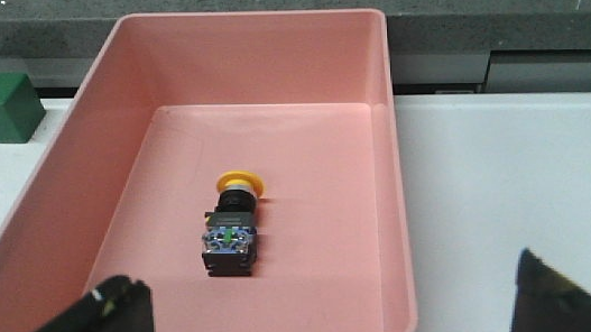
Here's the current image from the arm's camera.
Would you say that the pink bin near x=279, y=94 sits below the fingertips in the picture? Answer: no
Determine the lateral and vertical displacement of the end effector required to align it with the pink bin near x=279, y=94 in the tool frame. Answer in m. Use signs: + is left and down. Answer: (0.044, 0.061)
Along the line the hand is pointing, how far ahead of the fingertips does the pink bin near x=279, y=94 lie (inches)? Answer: 17.2
